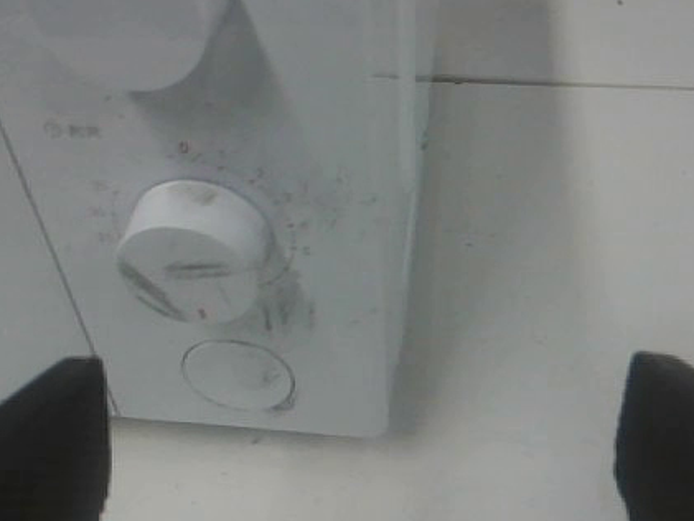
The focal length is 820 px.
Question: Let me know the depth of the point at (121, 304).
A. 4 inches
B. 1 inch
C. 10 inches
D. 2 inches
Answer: C. 10 inches

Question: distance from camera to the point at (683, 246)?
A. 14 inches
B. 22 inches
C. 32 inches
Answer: A. 14 inches

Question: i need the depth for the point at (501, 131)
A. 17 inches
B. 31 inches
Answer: A. 17 inches

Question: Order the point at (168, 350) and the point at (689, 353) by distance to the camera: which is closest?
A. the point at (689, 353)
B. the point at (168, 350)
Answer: B. the point at (168, 350)

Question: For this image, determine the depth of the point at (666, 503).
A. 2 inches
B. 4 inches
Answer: B. 4 inches

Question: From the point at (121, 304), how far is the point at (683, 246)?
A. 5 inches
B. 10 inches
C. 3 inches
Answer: B. 10 inches

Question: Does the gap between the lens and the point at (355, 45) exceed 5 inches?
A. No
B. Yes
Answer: B. Yes

